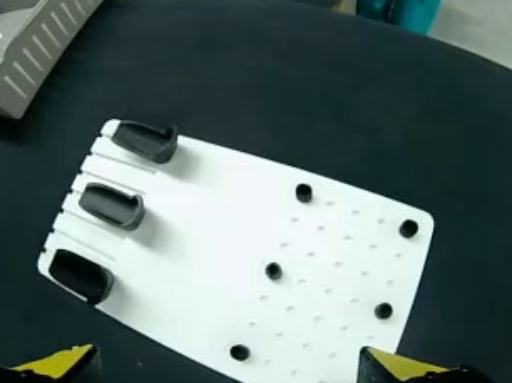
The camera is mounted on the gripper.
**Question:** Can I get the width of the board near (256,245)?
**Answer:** Best guess: 16.0 centimetres.

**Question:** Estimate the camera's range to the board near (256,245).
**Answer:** Depth: 25.2 centimetres.

